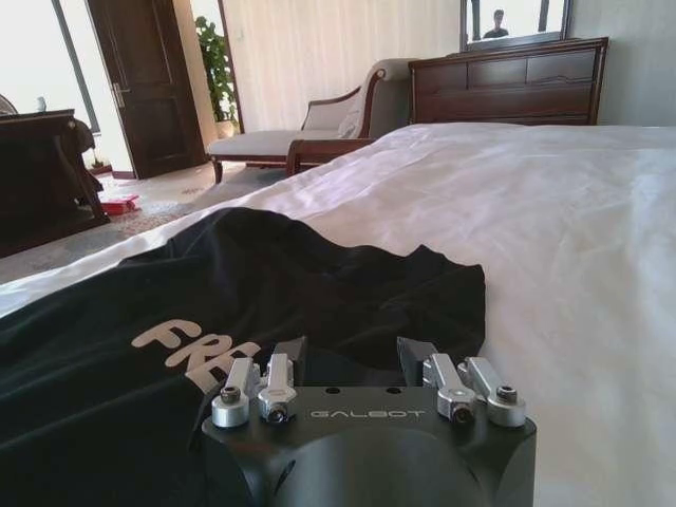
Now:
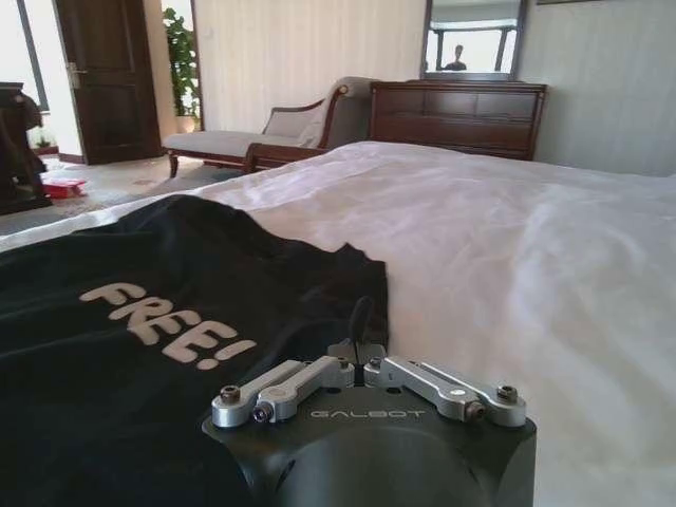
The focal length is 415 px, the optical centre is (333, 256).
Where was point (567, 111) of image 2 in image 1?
[633, 64]
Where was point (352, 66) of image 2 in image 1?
[387, 47]
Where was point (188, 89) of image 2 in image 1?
[225, 94]
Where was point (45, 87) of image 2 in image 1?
[95, 109]
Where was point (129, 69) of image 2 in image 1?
[168, 82]
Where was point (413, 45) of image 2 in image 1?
[450, 17]
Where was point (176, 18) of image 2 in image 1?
[208, 25]
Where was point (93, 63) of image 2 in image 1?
[134, 81]
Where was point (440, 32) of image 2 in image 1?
[476, 1]
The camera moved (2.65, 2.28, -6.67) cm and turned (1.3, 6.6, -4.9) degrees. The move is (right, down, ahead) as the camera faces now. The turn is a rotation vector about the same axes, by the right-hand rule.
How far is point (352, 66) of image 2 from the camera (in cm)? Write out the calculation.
In image 1: (387, 47)
Lens distortion: small
With the camera's turn undone = (387, 47) rotated by (-1.3, -6.6, 4.9) degrees = (355, 64)
Shift in x = 355 − 352 = 3 px, too small to triangulate
Estimated depth ≈ 348.2 cm
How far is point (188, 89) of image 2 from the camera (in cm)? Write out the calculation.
In image 1: (225, 94)
Lens distortion: small
With the camera's turn undone = (225, 94) rotated by (-1.3, -6.6, 4.9) degrees = (188, 88)
Shift in y = 88 − 89 = -1 px, too small to triangulate
Estimated depth ≈ 504.7 cm
